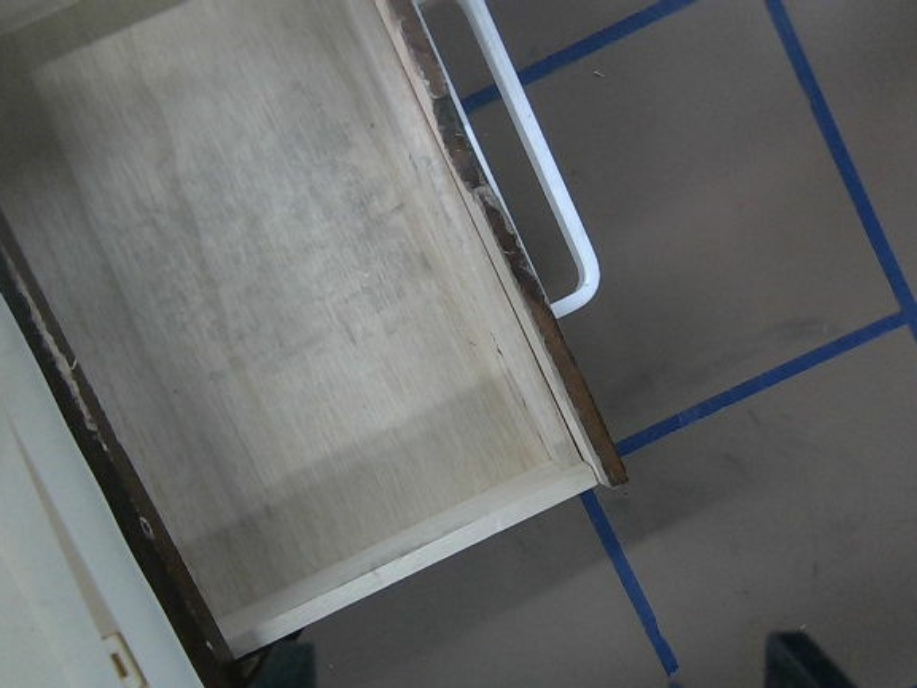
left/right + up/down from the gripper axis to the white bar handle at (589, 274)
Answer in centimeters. 3.6 cm to the right, 8.9 cm up.
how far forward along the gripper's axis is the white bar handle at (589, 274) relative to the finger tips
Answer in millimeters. 191 mm.
